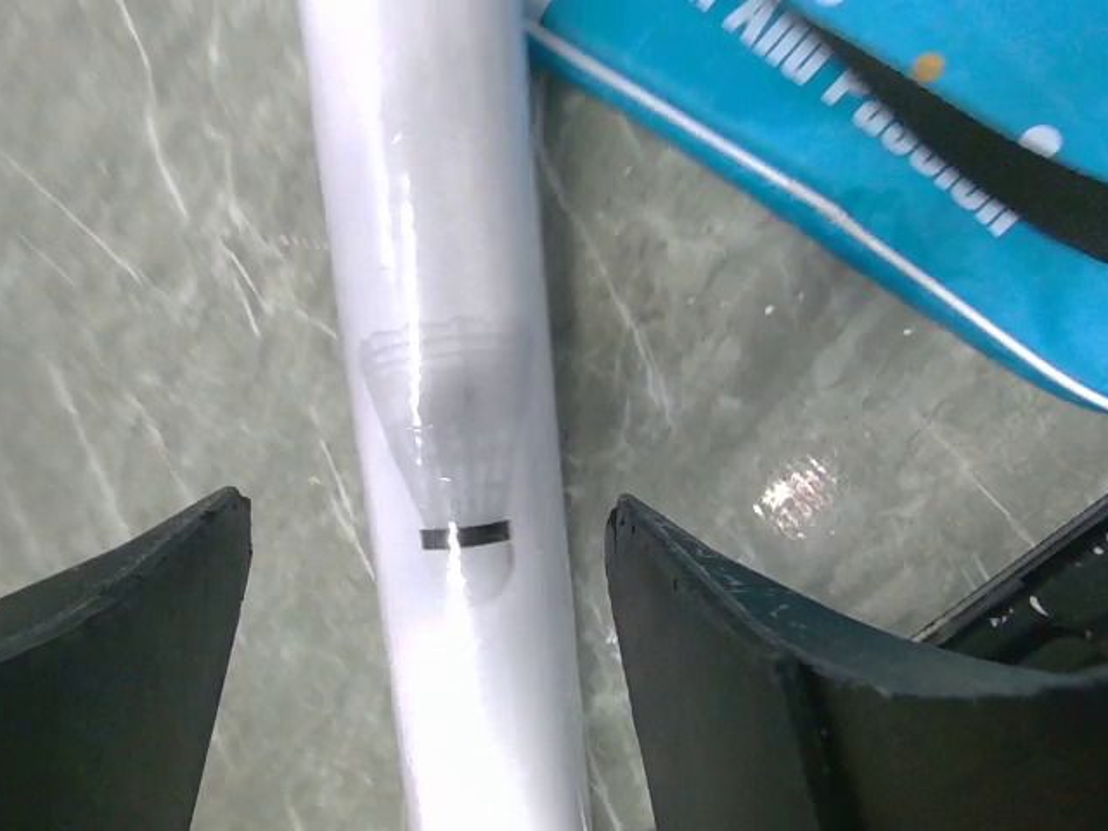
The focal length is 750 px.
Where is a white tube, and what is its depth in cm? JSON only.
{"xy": [416, 61], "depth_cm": 20.3}
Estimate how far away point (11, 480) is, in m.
0.344
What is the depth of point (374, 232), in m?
0.213
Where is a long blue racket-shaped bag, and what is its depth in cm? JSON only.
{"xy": [958, 130], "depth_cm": 21.9}
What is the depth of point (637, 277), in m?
0.265
